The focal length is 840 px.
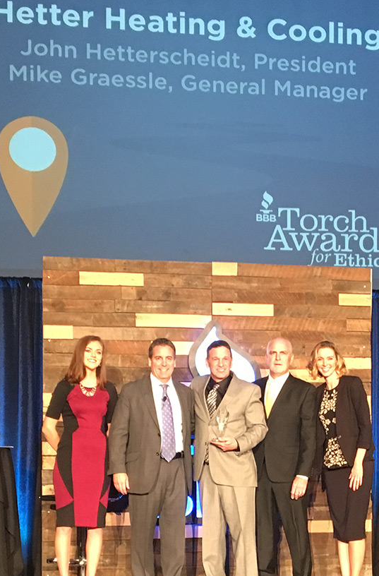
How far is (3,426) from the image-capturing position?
6.05 meters

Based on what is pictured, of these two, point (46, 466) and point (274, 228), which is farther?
point (274, 228)

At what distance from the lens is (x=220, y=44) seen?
614 centimetres

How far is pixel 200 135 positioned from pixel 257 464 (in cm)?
246

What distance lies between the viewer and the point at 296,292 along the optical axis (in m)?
5.60

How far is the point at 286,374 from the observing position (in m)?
5.08

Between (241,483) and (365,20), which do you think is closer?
(241,483)

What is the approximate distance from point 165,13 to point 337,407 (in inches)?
122

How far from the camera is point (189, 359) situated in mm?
5339

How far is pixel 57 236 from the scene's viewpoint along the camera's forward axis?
19.4 ft

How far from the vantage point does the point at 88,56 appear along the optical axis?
598 cm

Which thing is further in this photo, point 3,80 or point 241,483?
point 3,80

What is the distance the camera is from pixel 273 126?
6.22 metres

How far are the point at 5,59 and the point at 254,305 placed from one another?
8.01 feet

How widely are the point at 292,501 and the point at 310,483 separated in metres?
0.15

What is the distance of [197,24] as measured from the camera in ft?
20.1

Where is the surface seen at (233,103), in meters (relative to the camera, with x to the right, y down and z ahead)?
(0.32, -1.35, 6.18)

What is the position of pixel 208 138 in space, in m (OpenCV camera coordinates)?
(0.14, -1.09, 6.15)

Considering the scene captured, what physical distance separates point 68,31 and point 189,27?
0.88 metres

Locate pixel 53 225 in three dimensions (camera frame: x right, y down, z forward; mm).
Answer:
(-948, -437, 5899)

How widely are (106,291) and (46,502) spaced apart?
53.4 inches
